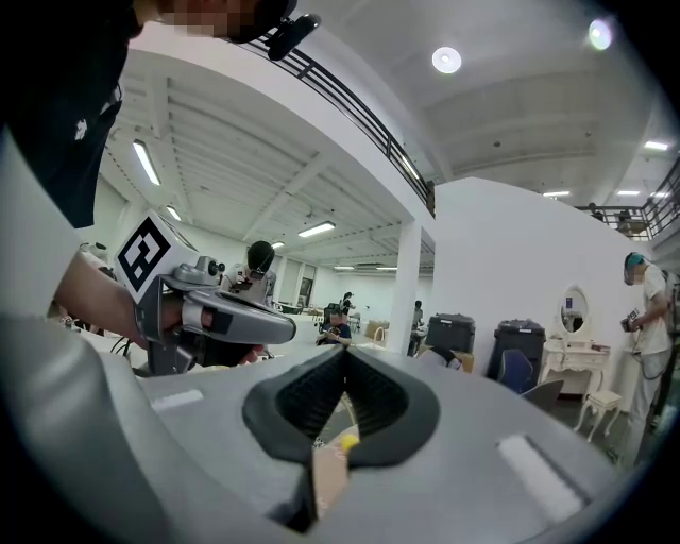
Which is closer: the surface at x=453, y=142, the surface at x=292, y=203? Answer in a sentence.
That's the surface at x=292, y=203.

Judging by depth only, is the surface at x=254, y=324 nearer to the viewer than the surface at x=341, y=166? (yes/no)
yes

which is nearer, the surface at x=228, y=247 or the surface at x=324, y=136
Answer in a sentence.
The surface at x=324, y=136 sits closer.

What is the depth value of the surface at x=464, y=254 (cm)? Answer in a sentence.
It's roughly 240cm from the lens.

